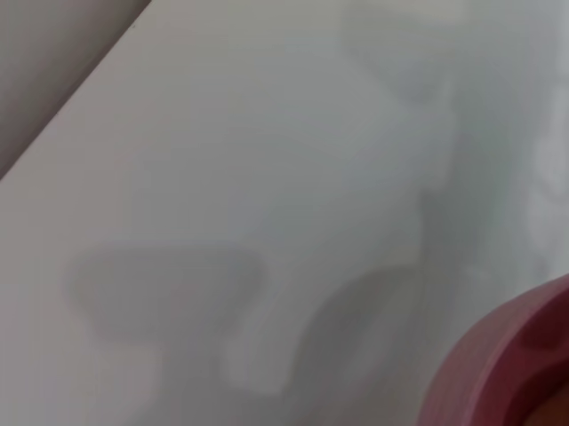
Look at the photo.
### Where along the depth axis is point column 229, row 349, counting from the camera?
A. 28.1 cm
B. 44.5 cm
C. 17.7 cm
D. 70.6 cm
A

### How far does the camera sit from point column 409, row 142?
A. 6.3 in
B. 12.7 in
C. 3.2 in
B

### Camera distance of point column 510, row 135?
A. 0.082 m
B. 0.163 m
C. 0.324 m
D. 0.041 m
C

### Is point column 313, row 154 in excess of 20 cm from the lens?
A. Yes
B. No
A

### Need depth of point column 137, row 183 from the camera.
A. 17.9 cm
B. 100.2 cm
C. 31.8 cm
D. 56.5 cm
C

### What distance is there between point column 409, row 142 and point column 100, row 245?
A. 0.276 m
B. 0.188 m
B

